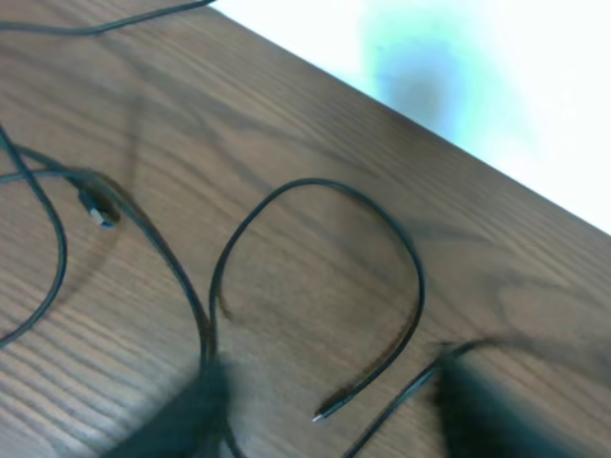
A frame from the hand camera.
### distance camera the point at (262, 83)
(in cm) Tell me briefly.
About 36.3cm.

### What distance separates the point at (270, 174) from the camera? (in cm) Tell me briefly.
About 34.3cm from the camera.

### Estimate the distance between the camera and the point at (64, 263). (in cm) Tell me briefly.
The depth is 31.1cm.

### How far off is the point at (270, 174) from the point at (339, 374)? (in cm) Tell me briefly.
Approximately 16.6cm.

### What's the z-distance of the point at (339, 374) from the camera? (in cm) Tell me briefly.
30.9cm, roughly.

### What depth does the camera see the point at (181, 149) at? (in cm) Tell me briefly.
Around 34.2cm.

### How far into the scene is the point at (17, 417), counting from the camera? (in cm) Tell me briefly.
28.6cm or so.

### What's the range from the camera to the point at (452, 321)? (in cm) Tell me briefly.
32.6cm from the camera.

